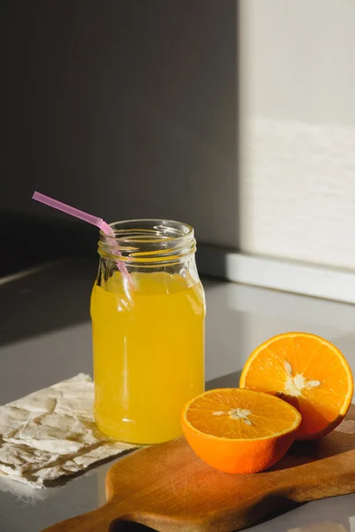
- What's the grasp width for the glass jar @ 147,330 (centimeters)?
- ~7.2 centimeters
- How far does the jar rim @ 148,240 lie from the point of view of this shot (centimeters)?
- ~85.2 centimeters
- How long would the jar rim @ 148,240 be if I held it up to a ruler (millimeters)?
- ~63 millimeters
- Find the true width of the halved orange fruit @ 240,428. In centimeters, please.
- ~6.8 centimeters
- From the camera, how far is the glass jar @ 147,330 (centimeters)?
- ~84.2 centimeters
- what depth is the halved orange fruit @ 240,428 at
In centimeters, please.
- ~78.3 centimeters
